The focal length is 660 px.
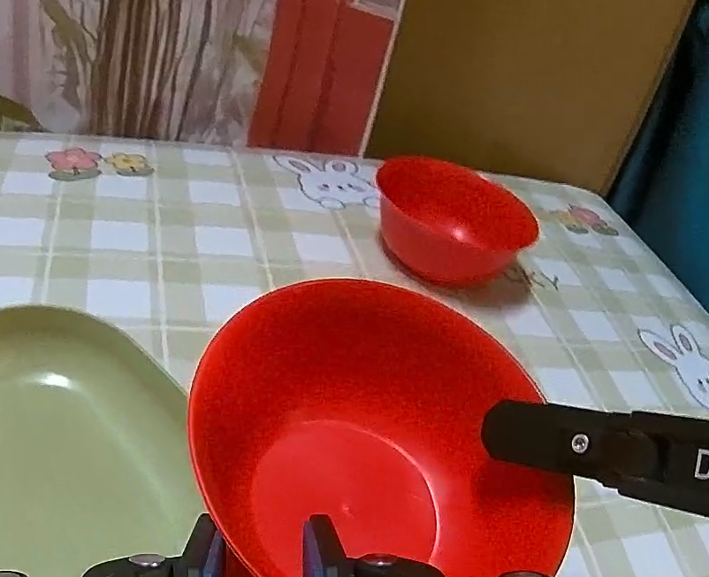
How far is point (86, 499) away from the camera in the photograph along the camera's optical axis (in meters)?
0.219

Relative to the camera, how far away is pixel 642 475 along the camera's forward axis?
12.9cm

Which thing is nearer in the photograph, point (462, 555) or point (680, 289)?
point (462, 555)

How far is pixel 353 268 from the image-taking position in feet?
1.402

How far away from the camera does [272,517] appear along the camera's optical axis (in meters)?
0.177

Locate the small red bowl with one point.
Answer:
(453, 217)

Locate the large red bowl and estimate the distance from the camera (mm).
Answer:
(362, 429), 211 mm

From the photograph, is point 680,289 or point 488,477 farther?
point 680,289

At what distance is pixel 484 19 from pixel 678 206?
28.1cm

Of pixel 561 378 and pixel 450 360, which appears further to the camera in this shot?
pixel 561 378

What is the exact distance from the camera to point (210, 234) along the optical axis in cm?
41.3

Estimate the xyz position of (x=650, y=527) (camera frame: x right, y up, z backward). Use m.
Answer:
(0.164, -0.122, -0.316)

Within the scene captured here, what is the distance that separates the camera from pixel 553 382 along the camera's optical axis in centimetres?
39.1

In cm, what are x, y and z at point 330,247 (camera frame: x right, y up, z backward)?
(-1.6, 2.7, -43.8)

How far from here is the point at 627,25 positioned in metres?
0.592

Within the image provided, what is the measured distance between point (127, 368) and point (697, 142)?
1.987ft

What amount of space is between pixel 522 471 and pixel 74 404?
0.175 metres

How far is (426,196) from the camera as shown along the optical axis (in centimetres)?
48.0

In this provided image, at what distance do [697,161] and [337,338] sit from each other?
1.882ft
